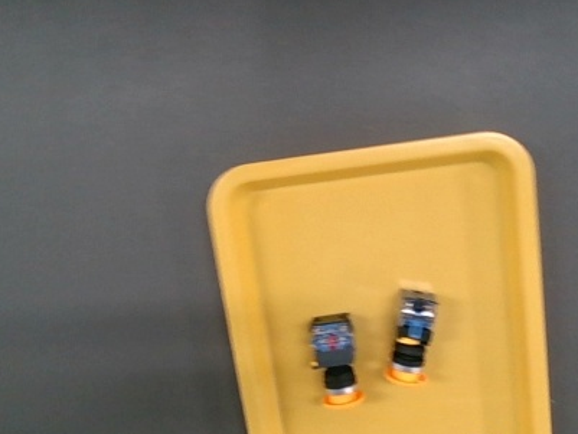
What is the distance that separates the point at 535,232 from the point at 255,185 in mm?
236

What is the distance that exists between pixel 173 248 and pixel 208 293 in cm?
5.1

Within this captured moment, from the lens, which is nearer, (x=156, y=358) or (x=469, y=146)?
(x=469, y=146)

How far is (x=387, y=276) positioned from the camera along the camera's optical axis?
1.600 feet

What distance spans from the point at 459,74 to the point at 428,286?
18.1cm

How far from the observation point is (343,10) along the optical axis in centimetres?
47.0

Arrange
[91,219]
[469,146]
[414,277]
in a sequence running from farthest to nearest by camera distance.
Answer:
[91,219] → [414,277] → [469,146]

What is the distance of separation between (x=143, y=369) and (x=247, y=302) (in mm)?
131

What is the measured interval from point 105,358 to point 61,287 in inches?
3.08

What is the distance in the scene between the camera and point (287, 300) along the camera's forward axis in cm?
50.2

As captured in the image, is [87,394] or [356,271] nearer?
[356,271]

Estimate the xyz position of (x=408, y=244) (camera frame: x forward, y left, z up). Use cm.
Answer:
(48.2, -10.5, -2.4)

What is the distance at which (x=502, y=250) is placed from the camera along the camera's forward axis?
0.472 meters

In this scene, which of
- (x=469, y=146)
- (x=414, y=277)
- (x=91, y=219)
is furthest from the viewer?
(x=91, y=219)

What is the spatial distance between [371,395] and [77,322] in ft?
0.933

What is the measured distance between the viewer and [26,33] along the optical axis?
19.98 inches

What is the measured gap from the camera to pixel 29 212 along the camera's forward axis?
52.6cm

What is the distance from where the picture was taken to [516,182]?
0.446 m

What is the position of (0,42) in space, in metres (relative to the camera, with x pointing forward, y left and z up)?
(0.511, 0.249, 0.150)

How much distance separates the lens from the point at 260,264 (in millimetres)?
501

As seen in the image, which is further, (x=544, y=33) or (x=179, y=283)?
(x=179, y=283)

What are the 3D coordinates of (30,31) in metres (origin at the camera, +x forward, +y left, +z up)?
(0.507, 0.221, 0.159)

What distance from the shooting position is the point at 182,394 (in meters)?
0.527
